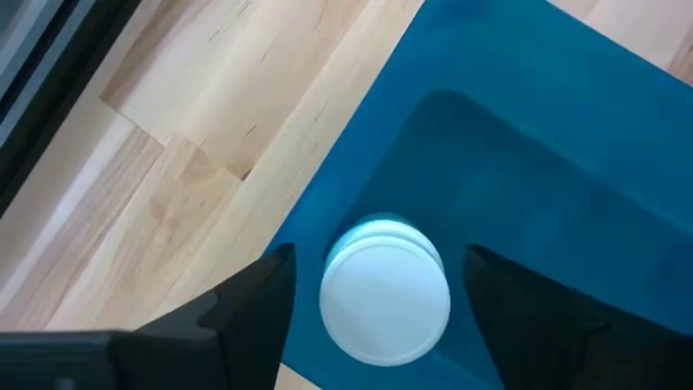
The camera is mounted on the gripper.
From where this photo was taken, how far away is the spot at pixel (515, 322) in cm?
7.8 cm.
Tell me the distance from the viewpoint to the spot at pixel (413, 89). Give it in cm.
16.1 cm.
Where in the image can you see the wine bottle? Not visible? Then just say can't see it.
can't see it
